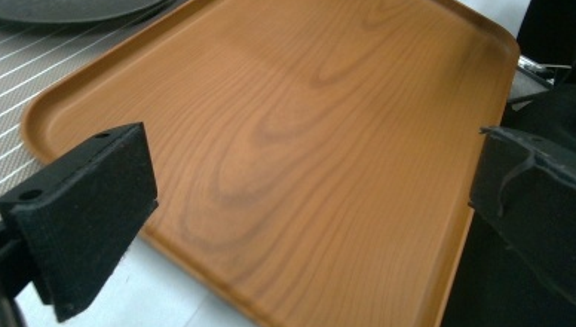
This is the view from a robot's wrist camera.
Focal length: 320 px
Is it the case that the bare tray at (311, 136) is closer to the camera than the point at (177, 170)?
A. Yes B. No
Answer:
B.
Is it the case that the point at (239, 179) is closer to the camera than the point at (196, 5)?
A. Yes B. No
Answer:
A.
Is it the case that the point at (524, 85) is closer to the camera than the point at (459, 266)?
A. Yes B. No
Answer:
B.
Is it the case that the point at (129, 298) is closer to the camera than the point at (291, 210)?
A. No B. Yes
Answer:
B.
